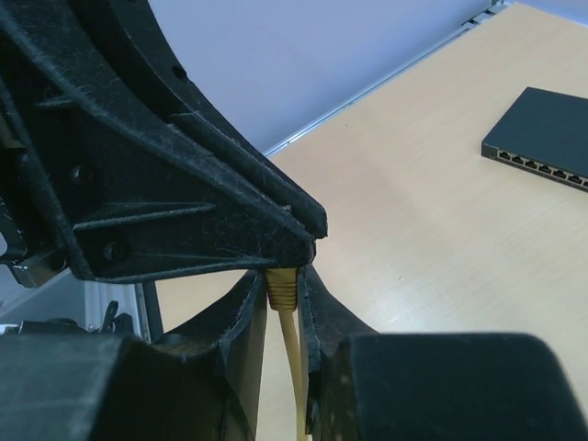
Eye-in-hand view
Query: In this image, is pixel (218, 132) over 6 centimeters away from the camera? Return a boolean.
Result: True
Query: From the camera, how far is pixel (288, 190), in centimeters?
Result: Depth: 12 centimeters.
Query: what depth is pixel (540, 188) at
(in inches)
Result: Its depth is about 15 inches.
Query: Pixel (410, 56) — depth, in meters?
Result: Close to 0.62 meters.
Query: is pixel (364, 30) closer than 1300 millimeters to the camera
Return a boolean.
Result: True
